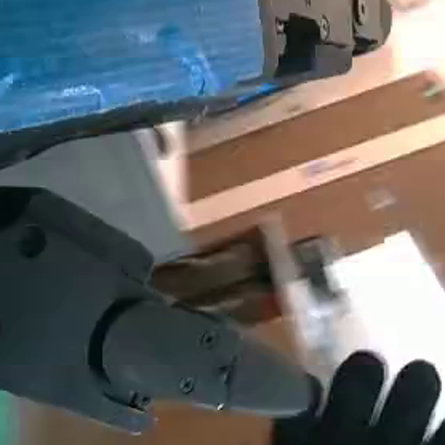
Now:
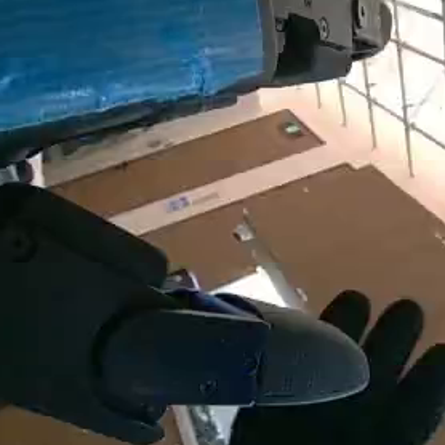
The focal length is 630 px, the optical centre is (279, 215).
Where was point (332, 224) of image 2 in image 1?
out of view
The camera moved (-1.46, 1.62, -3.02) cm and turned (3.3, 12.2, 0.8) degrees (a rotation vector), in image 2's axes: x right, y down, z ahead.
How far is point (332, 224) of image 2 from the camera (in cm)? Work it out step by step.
Match in image 1: out of view, so can't triangulate
Depth by eye ~ 354.3 cm
